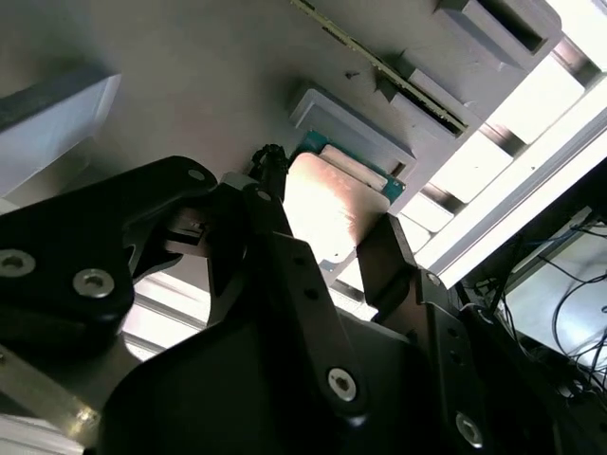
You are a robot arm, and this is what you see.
The distance between the lens and point column 48, row 148 is 5.2 inches.
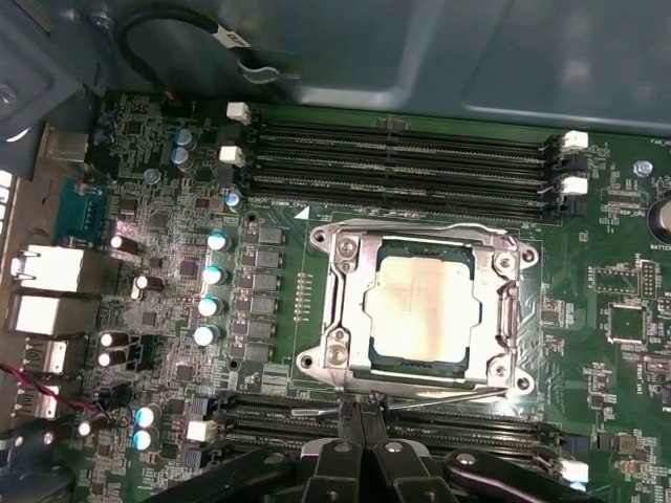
The distance between the lens and point column 432, row 353 is 6.9 inches.
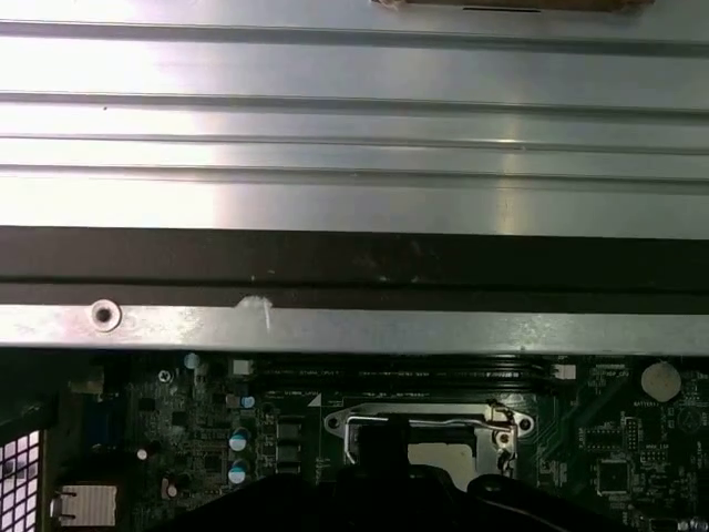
The distance between the lens and point column 688, row 379 is 8.7 inches.
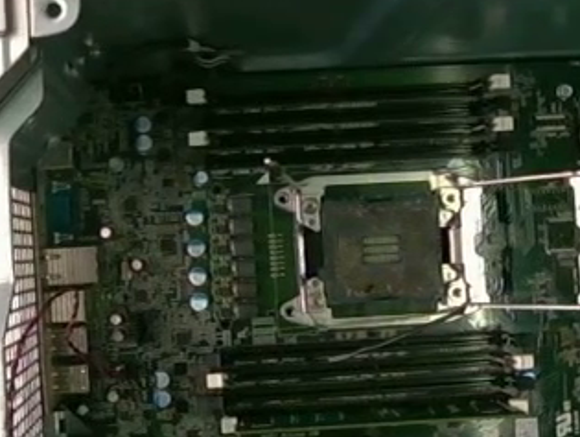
The distance between the lens and point column 453, row 364 is 14.5 inches.
